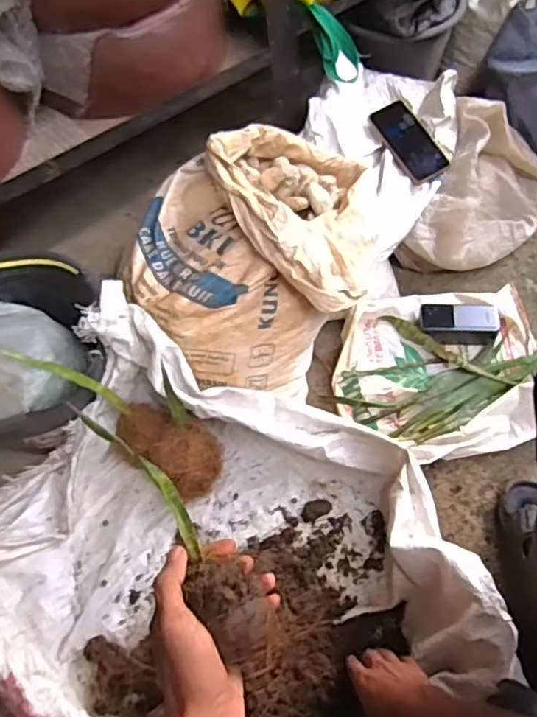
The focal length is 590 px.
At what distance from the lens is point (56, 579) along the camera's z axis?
84.4 cm

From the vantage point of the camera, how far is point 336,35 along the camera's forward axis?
0.921 meters

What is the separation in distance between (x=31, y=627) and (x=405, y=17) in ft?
3.660

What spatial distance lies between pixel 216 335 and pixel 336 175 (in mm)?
344

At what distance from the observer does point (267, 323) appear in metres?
0.805

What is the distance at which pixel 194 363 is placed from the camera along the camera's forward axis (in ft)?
2.708

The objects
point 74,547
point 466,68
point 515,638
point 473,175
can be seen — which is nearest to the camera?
point 515,638

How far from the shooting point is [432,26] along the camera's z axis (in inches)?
41.71

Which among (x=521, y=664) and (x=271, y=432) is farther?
(x=271, y=432)

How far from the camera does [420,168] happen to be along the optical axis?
3.258 feet

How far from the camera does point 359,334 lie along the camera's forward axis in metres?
0.962

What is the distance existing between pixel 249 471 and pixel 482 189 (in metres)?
0.640

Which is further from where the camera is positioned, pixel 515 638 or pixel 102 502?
pixel 102 502

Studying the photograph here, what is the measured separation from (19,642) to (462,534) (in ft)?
1.858

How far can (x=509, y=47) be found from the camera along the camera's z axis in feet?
3.614

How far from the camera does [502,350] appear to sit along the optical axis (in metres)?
0.942

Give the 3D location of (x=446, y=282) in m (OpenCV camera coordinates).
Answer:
(0.323, -0.138, 1.022)

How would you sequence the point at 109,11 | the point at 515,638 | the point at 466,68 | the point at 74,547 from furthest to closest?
the point at 466,68 > the point at 74,547 > the point at 109,11 > the point at 515,638

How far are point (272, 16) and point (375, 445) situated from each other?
0.652m

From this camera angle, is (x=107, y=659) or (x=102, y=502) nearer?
(x=107, y=659)

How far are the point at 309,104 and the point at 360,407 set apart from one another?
20.46 inches

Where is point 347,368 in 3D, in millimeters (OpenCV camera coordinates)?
(129, 14, 934)

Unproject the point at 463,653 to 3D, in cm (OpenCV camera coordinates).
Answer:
(22.0, 32.8, 65.3)
